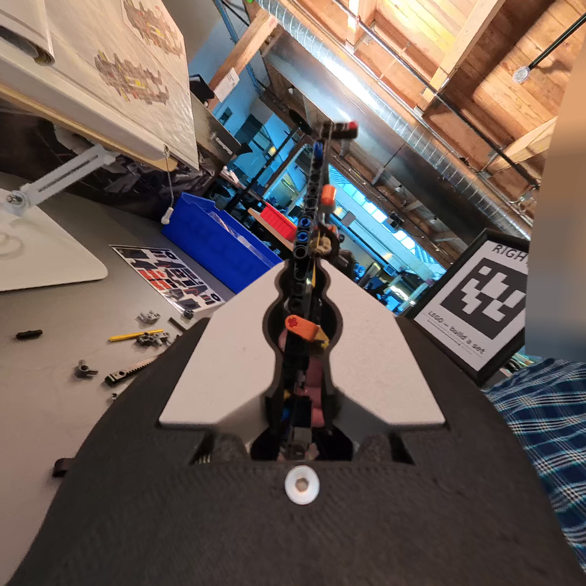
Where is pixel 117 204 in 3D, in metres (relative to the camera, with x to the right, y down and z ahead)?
(-0.342, -0.173, 0.560)

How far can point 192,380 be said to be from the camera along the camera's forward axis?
74 millimetres

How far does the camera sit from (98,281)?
0.356 metres

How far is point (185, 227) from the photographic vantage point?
612 mm

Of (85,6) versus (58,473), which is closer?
(58,473)

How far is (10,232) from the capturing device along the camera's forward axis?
31.0 cm

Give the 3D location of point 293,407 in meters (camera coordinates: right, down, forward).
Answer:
(0.000, 0.049, 0.119)

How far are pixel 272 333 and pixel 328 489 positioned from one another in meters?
0.058

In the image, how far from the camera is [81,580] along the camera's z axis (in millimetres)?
41

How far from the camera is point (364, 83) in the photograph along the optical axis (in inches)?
132.80

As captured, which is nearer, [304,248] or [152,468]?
[152,468]

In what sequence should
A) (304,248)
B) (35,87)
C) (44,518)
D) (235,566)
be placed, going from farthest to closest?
(35,87)
(44,518)
(304,248)
(235,566)

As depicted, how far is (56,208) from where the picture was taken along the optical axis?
1.374ft

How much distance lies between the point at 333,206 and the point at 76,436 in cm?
23.9

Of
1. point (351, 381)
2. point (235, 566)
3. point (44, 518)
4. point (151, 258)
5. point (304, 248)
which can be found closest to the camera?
point (235, 566)

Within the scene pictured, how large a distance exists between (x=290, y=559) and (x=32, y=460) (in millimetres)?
223

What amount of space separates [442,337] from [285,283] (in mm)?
632

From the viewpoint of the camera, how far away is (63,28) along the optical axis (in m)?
0.219

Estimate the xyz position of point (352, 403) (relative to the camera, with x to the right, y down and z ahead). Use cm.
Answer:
(1.4, 2.7, 6.7)

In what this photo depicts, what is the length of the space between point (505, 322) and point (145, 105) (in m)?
0.699

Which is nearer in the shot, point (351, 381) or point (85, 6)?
point (351, 381)

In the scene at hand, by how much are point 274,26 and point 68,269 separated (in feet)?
16.722

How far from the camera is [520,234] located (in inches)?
138.38
